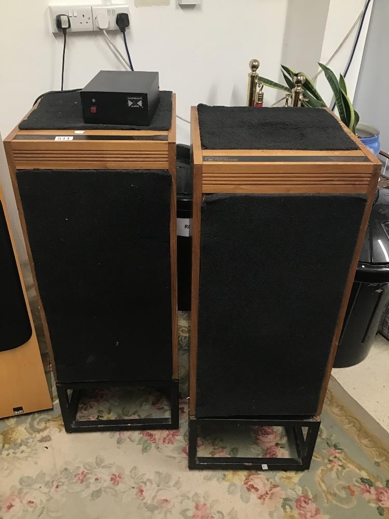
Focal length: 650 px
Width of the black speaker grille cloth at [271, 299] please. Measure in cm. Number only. 35
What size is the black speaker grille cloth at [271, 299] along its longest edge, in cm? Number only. 57
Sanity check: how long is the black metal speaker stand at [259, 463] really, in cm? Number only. 37
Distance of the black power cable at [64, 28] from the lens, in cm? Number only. 210
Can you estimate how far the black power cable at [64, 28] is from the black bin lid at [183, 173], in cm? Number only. 63
